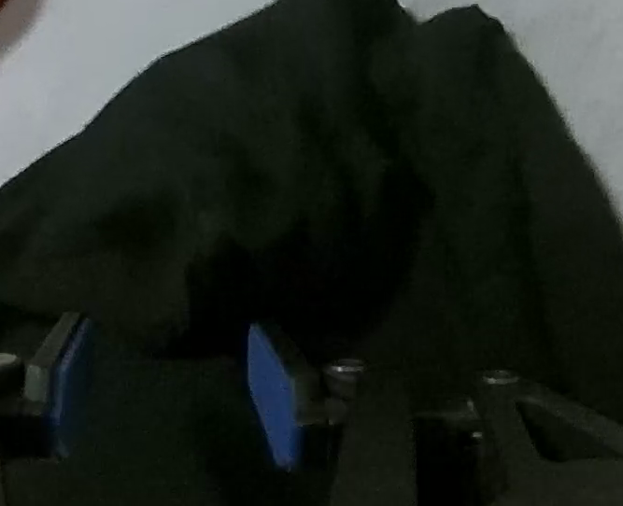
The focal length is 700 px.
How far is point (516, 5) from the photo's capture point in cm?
18.7

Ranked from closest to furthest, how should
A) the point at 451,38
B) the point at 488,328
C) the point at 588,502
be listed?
the point at 588,502
the point at 488,328
the point at 451,38

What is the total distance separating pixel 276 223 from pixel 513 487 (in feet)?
0.32

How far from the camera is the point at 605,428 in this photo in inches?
3.32

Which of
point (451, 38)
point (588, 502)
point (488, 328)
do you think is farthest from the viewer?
point (451, 38)

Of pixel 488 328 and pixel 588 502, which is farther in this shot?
pixel 488 328

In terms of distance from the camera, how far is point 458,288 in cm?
14.5

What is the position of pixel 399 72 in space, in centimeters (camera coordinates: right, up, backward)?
(2.2, 4.3, -16.4)

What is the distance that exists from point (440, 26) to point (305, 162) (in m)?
0.06

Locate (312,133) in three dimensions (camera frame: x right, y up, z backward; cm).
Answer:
(0.0, 2.8, -16.3)

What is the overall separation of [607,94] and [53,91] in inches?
11.38

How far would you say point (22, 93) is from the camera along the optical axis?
14.72 inches

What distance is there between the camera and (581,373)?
0.13 m

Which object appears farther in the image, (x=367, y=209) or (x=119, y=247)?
(x=119, y=247)

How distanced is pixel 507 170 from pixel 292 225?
50 millimetres

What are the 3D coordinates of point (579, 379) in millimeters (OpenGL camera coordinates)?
(53, -26, -128)

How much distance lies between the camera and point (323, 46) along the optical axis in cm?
16.8

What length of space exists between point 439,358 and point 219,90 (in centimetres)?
9.2

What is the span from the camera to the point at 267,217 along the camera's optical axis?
158 mm

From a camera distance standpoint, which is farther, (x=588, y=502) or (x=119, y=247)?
(x=119, y=247)

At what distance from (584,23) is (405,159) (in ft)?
0.22

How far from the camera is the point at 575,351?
5.16 inches

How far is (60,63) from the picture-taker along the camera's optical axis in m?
0.36
